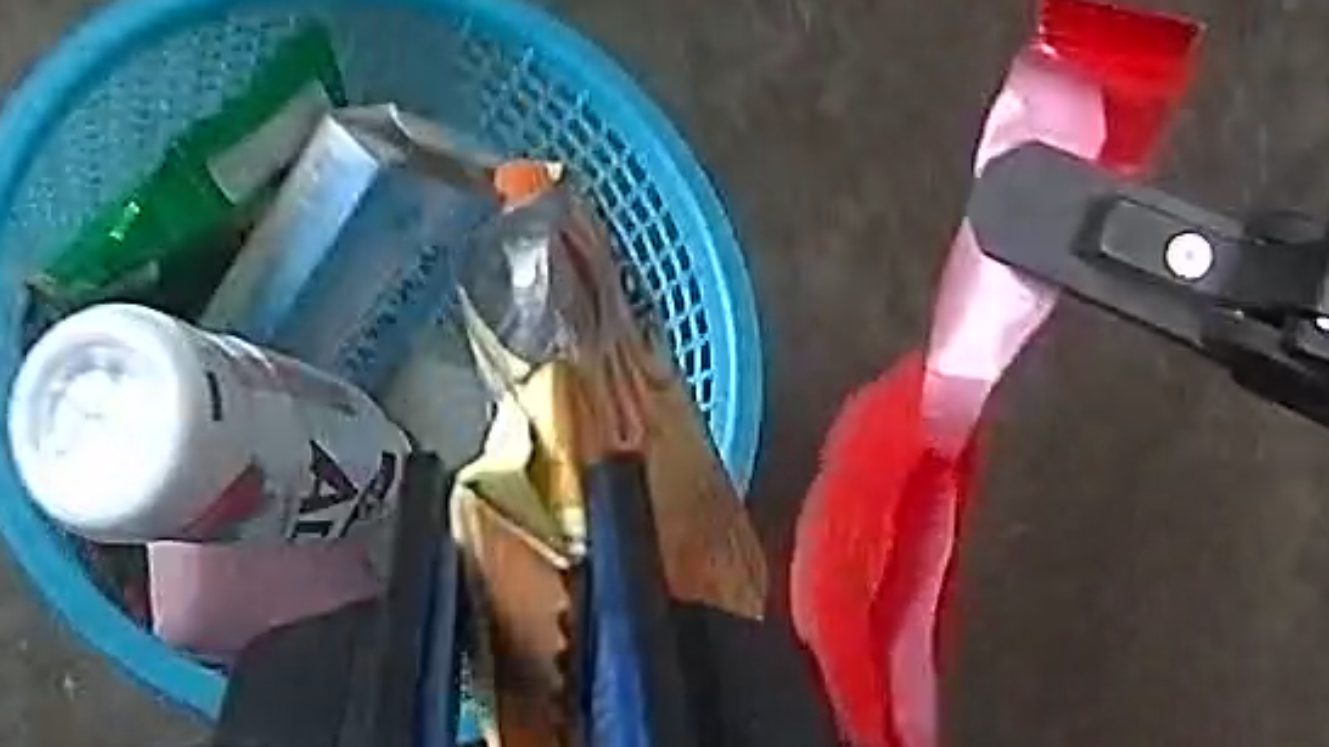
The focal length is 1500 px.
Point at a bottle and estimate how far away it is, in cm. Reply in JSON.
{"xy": [149, 429], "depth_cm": 36.9}
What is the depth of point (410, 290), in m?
0.52
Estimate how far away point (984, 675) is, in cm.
67.2
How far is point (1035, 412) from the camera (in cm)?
74.7
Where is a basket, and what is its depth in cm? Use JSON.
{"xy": [446, 45], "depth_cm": 49.2}
